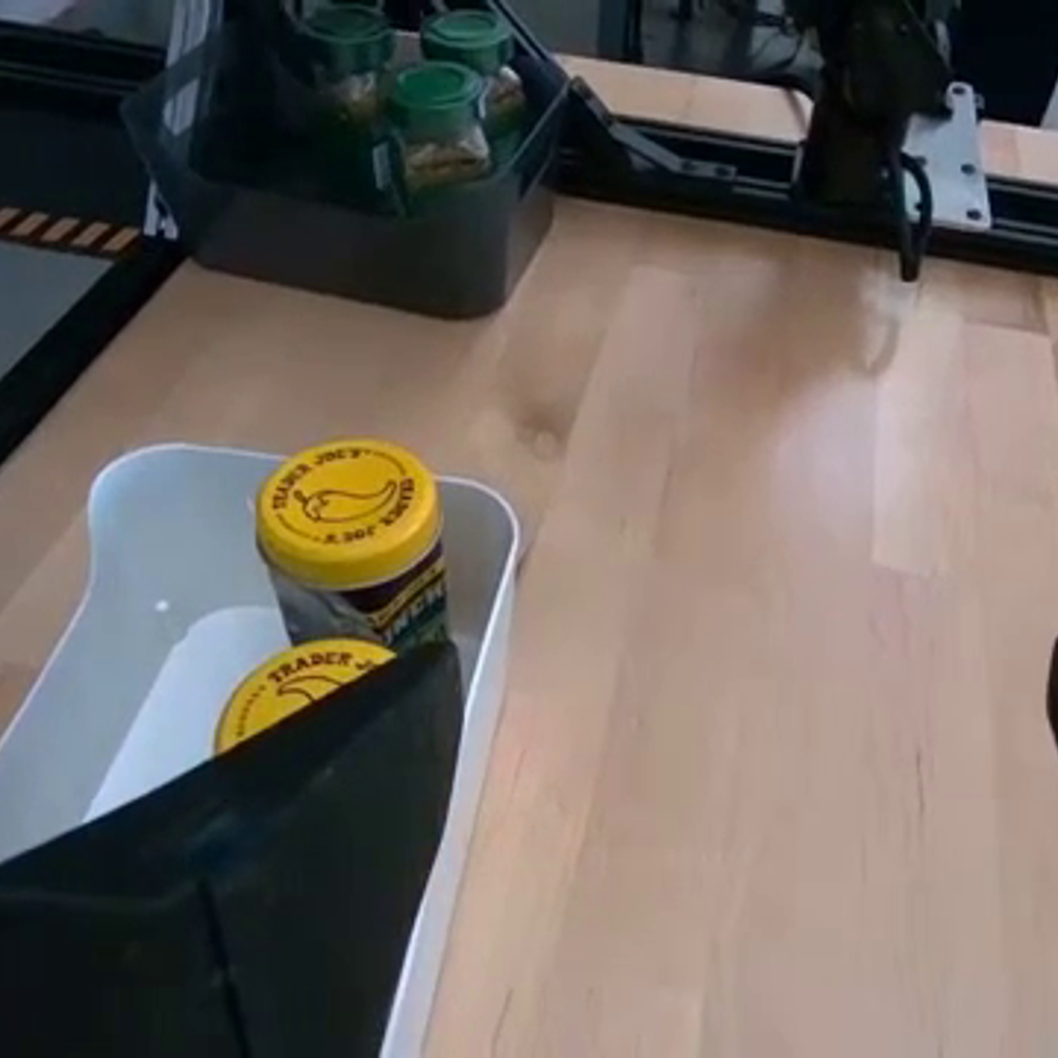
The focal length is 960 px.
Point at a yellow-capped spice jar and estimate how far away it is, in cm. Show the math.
Location: (351, 495)
Opposite edges: (263, 552), (439, 540)
Span in pixels = √((439 - 263)² + (552 - 540)²) = 176 px
Real span ≈ 4.6 cm
Distance from the camera = focal length · real span / span in pixels = 960 · 4.6 / 176 = 25.1 cm
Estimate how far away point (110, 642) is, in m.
0.314
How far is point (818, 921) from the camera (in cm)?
30.7
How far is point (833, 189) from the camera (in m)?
0.557
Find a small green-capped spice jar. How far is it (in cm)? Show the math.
Location: (436, 86)
Opposite edges: (434, 62), (446, 190)
Span in pixels = √((446 - 434)² + (190 - 62)²) = 129 px
Real span ≈ 5.8 cm
Distance from the camera = focal length · real span / span in pixels = 960 · 5.8 / 129 = 43.2 cm
